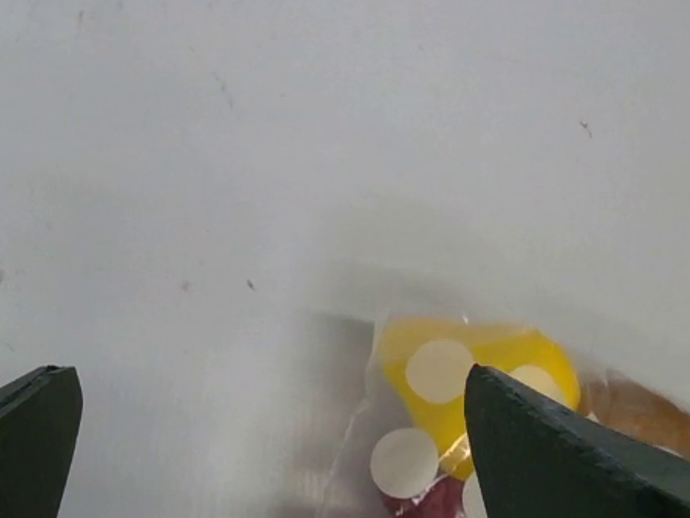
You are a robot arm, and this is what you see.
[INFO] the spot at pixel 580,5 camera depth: 0.471 m
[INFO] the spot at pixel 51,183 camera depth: 0.356 m
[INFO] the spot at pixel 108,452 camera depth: 0.323 m
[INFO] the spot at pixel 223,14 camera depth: 0.410 m
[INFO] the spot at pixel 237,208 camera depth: 0.375 m
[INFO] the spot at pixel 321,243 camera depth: 0.381 m
